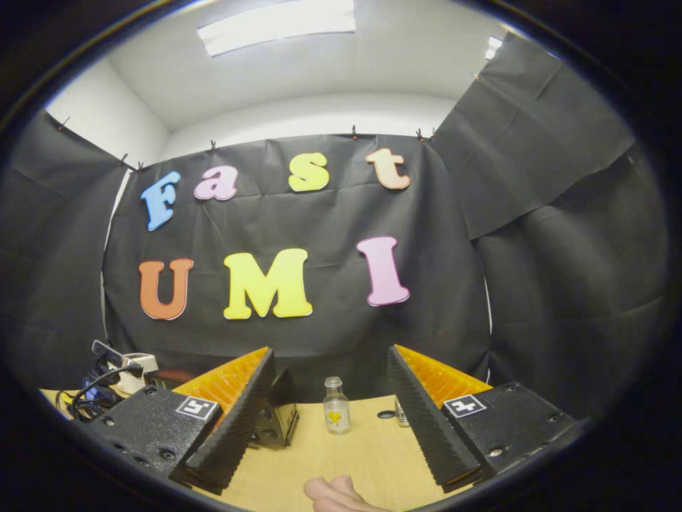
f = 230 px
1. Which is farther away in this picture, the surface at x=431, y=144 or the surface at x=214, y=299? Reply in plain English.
The surface at x=431, y=144 is more distant.
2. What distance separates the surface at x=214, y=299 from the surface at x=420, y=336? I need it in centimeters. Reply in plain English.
I get 81.3 centimetres.
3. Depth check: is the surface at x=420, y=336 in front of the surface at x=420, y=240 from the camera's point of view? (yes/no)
Yes
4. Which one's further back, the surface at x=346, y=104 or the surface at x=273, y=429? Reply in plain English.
The surface at x=346, y=104, I'd say.
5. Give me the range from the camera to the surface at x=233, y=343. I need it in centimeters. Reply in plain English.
Roughly 74.6 centimetres.
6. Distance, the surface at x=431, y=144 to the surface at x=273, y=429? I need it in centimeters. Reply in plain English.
About 158.5 centimetres apart.
